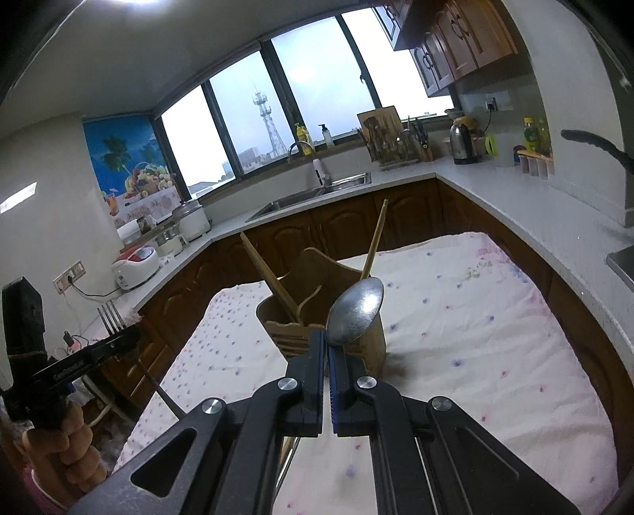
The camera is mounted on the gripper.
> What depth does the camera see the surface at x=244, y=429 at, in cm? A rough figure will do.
about 6 cm
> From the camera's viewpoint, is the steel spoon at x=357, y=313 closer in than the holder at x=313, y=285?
yes
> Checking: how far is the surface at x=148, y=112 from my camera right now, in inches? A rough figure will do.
about 64 in
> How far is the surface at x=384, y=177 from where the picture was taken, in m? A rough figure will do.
about 1.35 m
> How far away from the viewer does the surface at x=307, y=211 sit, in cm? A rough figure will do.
about 138 cm
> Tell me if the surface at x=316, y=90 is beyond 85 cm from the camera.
yes
